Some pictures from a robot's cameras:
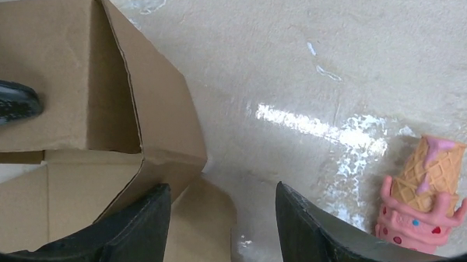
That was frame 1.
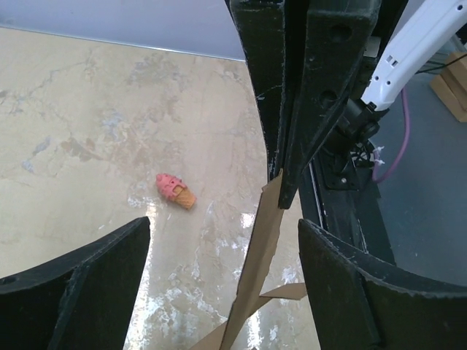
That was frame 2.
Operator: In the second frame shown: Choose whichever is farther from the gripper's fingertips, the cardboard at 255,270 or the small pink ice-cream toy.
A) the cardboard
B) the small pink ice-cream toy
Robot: B
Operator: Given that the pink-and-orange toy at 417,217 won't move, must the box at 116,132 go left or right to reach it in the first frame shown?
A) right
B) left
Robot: A
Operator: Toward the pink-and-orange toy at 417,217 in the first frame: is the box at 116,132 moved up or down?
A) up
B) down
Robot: B
